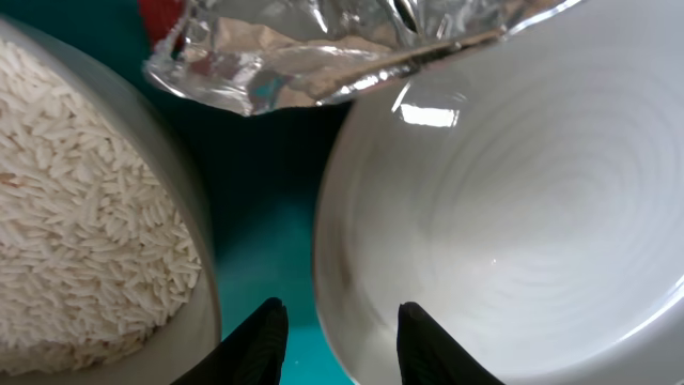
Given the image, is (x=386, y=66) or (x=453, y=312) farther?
(x=453, y=312)

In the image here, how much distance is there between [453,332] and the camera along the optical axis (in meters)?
0.14

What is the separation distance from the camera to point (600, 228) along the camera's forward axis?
13.2 cm

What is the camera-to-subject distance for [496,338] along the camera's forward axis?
146mm

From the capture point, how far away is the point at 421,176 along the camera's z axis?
0.11m

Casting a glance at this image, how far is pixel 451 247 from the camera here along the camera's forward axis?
0.12m

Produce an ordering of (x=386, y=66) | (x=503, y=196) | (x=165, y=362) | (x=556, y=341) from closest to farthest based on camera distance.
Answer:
1. (x=386, y=66)
2. (x=165, y=362)
3. (x=503, y=196)
4. (x=556, y=341)

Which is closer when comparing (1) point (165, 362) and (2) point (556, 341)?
(1) point (165, 362)

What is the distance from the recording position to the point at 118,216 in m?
0.10

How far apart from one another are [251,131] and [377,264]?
0.195ft

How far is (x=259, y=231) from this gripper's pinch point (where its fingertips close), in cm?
3.9

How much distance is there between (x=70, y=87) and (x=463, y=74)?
10.1 cm

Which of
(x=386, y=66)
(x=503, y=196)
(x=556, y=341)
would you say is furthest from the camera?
(x=556, y=341)

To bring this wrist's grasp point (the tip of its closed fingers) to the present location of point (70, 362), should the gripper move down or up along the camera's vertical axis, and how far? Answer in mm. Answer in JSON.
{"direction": "down", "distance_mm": 19}

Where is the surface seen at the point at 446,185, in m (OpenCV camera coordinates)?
(0.034, -0.003, 0.114)

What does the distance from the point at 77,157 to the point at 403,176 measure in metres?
0.09

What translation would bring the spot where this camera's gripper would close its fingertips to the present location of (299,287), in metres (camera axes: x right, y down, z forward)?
(-0.015, 0.000, 0.030)

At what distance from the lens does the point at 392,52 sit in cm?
7.2

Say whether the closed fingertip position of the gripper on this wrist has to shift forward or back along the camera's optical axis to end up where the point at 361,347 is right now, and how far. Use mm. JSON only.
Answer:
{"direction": "forward", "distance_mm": 23}

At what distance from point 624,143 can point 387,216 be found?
0.09 metres

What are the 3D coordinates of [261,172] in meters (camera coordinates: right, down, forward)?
(-0.025, -0.006, 0.108)

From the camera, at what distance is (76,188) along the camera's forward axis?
9.1 centimetres

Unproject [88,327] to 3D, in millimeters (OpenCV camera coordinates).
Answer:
(-77, 41, 104)

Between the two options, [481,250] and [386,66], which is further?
[481,250]

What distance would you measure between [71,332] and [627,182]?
0.19m

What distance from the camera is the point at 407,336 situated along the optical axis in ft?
0.28
